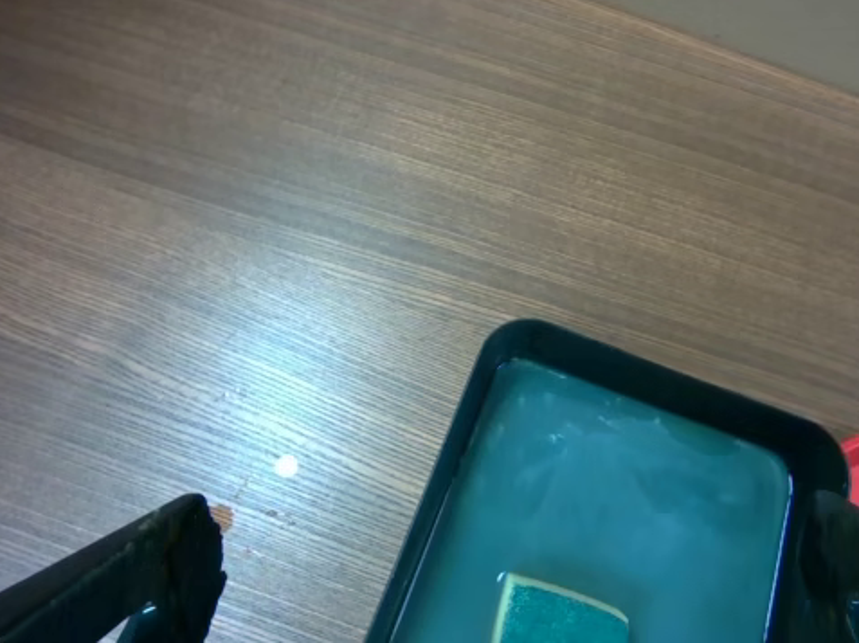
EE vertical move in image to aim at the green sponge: down
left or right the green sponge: right
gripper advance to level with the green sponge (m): 0.10
